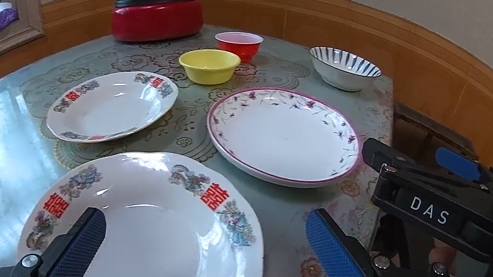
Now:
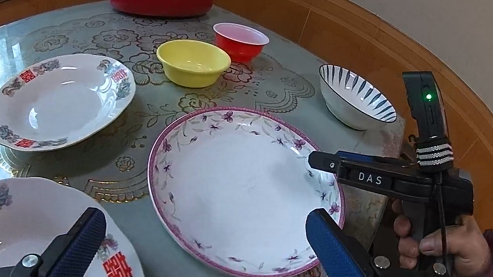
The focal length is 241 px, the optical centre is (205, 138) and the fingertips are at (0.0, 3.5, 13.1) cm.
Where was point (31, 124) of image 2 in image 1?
[92, 127]
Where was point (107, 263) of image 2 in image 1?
[204, 195]
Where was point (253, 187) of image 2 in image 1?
[287, 137]
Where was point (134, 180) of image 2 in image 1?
[196, 150]
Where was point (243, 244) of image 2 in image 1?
[296, 171]
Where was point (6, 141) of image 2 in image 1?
[78, 139]
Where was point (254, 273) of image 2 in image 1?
[312, 182]
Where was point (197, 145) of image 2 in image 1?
[236, 119]
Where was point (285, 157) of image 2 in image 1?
[302, 115]
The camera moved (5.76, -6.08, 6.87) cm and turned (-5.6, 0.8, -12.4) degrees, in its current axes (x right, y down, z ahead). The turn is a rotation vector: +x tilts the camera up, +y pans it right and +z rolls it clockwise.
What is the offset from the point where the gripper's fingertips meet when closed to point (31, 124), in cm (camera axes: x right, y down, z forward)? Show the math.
Match in image 1: (92, 127)
Lens distortion: too large to triangulate
Depth ≈ 24.7 cm
Right of the camera ≈ -22.1 cm
Down from the camera ≈ -1.8 cm
Offset = (right, down, depth) - fingertips = (-22.1, -1.8, 24.7) - (0.0, 3.5, 13.1) = (-22.1, -5.3, 11.6) cm
Between the fingers? no
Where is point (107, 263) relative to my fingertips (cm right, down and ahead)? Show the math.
Match in image 1: (204, 195)
Lens distortion: too large to triangulate
Depth ≈ 14.6 cm
Right of the camera ≈ -7.1 cm
Down from the camera ≈ 9.0 cm
Offset = (right, down, depth) - fingertips = (-7.1, 9.0, 14.6) - (0.0, 3.5, 13.1) = (-7.1, 5.5, 1.5) cm
Between the fingers? no
